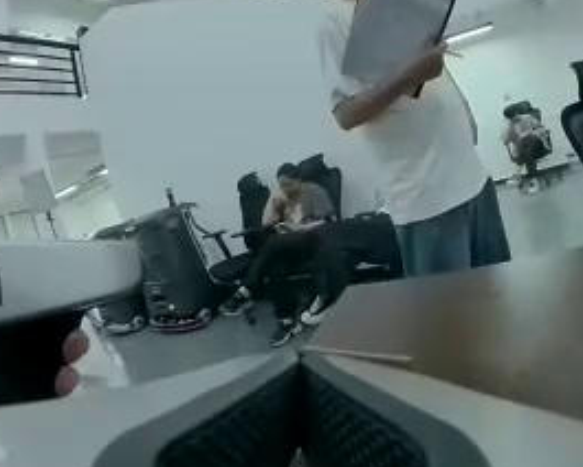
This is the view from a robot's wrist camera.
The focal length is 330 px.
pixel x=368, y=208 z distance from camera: 2.4 m
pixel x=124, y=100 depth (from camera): 3.2 m
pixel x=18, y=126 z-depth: 3.0 m
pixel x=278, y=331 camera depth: 2.2 m
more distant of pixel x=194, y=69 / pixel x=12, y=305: pixel x=194, y=69
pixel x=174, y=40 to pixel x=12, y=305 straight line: 3.5 m
